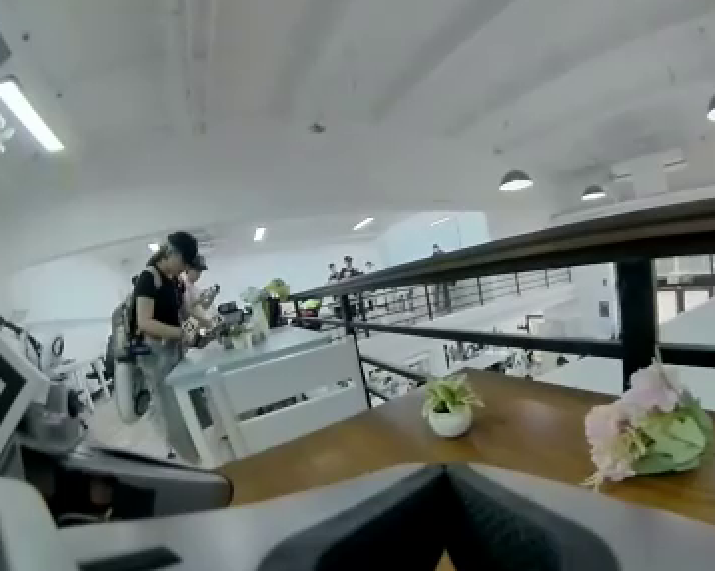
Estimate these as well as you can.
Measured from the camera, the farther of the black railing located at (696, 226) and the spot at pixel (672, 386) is the black railing located at (696, 226).
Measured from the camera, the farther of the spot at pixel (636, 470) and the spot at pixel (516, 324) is the spot at pixel (516, 324).
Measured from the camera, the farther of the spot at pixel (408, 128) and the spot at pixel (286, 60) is the spot at pixel (408, 128).
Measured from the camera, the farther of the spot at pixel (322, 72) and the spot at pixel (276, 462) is the spot at pixel (322, 72).
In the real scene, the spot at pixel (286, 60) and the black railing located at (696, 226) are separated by 390 cm, point to point.
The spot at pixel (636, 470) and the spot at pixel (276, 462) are 47 cm apart.
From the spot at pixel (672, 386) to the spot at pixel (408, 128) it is 500 cm.
